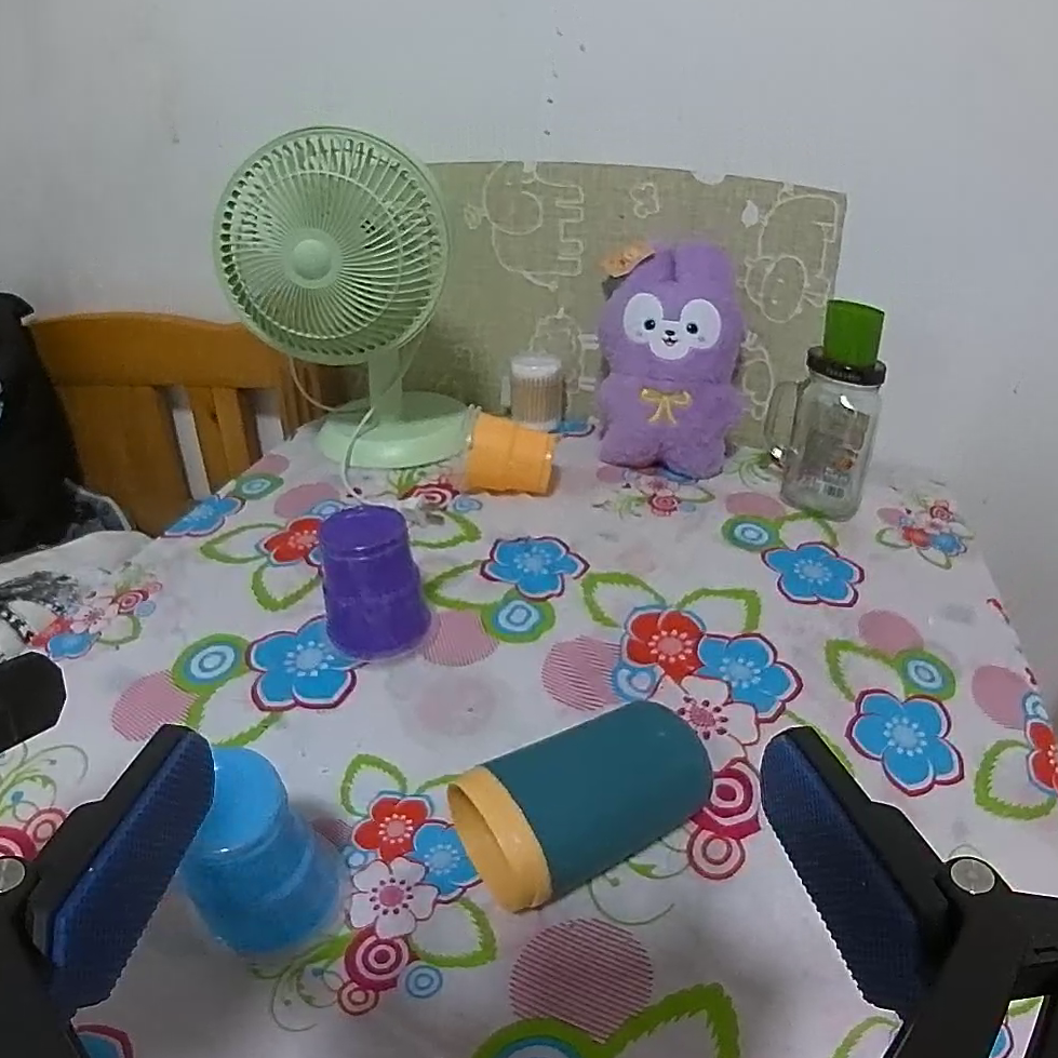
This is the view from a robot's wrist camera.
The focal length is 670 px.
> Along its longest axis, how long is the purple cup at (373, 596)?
9.2 cm
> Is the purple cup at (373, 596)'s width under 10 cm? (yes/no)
Yes
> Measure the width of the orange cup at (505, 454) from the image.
7.0 cm
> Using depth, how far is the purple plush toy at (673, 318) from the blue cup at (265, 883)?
55.2 cm
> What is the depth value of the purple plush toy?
57.3 cm
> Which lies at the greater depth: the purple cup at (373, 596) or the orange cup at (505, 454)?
The orange cup
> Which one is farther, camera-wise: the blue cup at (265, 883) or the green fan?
The green fan
